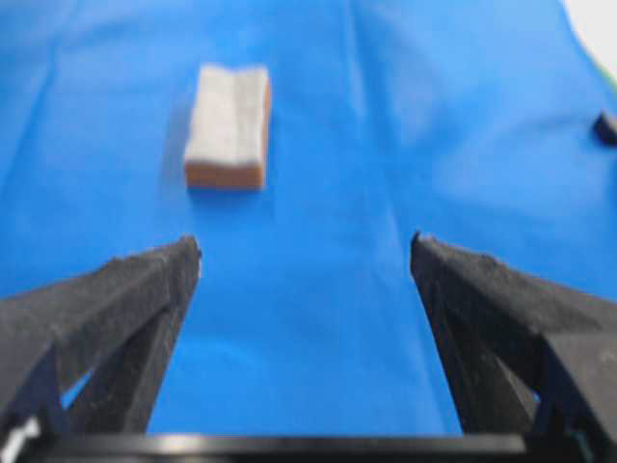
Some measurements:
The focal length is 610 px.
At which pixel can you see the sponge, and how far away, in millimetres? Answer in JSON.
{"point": [228, 125], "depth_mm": 446}
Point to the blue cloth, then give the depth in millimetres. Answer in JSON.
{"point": [318, 318], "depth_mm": 374}
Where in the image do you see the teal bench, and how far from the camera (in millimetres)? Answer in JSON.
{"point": null, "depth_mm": null}
